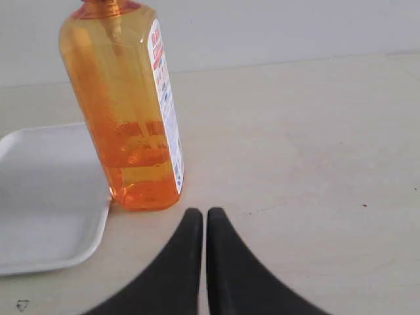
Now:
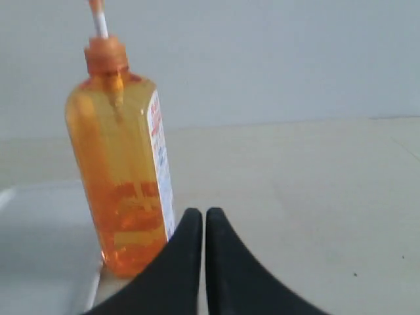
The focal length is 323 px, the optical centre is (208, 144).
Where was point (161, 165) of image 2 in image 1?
[165, 100]
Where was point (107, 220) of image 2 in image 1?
[114, 157]
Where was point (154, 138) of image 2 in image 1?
[157, 72]
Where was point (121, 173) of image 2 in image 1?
[123, 109]
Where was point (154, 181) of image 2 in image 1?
[159, 119]
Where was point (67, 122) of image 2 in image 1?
[63, 55]
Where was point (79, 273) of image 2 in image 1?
[90, 208]
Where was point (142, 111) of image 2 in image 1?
[141, 41]
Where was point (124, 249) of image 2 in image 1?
[132, 184]
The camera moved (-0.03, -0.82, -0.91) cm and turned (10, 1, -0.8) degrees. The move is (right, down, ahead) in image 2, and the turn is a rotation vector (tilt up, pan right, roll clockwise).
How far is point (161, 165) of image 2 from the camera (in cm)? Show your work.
Same point in image 1: (165, 100)
Lens distortion: small
Without the rotation = (165, 100) rotated by (-10, -1, 0.8) degrees = (160, 156)
Disparity in y = 156 - 165 = -9 px, too small to triangulate
Estimated depth ~ 32.8 cm
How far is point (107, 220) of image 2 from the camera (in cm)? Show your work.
Same point in image 1: (114, 157)
Lens distortion: small
Without the rotation = (114, 157) rotated by (-10, -1, 0.8) degrees = (105, 213)
Disparity in y = 213 - 220 = -7 px, too small to triangulate
Estimated depth ~ 32.7 cm
